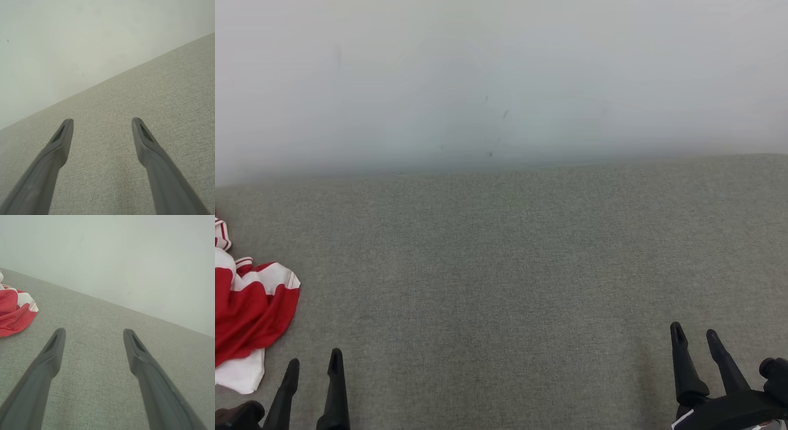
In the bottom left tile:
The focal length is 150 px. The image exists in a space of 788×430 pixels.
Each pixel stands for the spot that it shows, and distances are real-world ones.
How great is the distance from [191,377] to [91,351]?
220 mm

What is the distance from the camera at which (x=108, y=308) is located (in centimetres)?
41.9

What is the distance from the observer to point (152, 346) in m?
0.34

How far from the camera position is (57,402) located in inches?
6.54

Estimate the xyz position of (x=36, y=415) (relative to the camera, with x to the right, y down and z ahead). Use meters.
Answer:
(-0.031, 0.041, 0.057)

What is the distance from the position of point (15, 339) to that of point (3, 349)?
0.02 metres

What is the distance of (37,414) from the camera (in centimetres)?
5.8

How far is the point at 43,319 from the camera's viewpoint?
264 millimetres

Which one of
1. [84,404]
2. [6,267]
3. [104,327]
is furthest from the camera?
[6,267]

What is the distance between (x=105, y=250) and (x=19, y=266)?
352mm

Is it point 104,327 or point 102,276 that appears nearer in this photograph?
point 104,327

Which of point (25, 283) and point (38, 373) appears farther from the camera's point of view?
point (25, 283)

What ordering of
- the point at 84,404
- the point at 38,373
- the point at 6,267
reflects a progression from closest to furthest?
1. the point at 38,373
2. the point at 84,404
3. the point at 6,267

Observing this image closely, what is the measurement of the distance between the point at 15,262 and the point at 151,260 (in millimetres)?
549

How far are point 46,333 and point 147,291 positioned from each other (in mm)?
550

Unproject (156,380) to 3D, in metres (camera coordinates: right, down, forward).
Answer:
(0.024, 0.028, 0.071)

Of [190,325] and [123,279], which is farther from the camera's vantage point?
[190,325]

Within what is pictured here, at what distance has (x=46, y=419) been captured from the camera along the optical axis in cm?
14.9

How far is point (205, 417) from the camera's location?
245mm

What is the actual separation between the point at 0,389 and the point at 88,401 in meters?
0.11

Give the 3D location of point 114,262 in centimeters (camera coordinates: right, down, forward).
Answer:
(2.6, -24.3, 59.7)

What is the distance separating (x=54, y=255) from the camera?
0.55 meters

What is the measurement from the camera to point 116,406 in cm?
19.4
